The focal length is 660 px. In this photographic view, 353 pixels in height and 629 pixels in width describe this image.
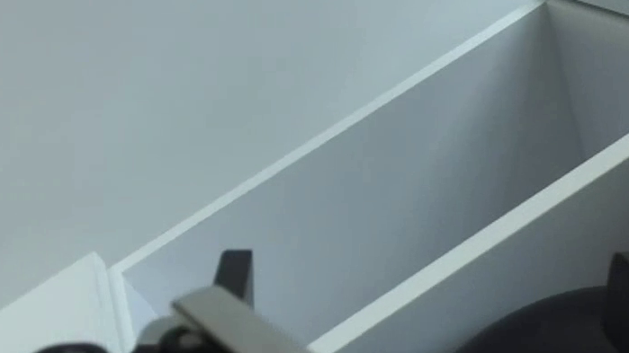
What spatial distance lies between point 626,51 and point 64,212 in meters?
0.288

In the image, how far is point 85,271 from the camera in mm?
294

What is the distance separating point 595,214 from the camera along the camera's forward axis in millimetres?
232

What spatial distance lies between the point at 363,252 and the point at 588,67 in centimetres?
14.4

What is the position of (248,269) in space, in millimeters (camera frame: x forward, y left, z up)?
(144, 14, -20)

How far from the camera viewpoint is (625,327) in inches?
6.05

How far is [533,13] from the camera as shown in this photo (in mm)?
320

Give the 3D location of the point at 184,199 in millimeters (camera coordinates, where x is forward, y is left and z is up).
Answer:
(377, 74, -13)

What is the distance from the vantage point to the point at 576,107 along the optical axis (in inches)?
13.86

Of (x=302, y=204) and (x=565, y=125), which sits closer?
(x=302, y=204)

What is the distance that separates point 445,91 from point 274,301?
0.137 metres

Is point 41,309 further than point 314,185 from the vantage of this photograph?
No

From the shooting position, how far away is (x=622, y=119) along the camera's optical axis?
12.70 inches

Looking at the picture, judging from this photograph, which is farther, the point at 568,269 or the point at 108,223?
the point at 108,223

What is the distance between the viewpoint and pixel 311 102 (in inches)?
14.89

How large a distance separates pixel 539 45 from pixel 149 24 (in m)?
0.194

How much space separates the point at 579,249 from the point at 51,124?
0.830 ft

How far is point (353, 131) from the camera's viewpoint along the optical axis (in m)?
0.314

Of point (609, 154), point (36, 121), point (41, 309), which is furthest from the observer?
point (36, 121)

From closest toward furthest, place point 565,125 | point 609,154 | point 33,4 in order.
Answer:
point 609,154
point 33,4
point 565,125

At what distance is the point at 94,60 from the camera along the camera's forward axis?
0.328m

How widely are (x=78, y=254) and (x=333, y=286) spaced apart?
14.4 centimetres

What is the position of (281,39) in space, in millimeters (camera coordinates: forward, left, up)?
(356, 18, 74)
